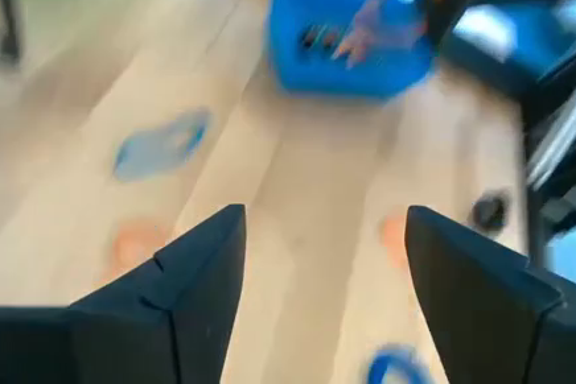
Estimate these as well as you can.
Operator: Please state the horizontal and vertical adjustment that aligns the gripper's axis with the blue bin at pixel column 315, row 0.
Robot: right: 1.9 centimeters; up: 5.1 centimeters
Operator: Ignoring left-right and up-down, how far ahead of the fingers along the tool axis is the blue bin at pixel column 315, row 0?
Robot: 37.0 centimeters
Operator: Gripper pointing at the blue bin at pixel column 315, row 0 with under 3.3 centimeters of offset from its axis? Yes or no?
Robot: no
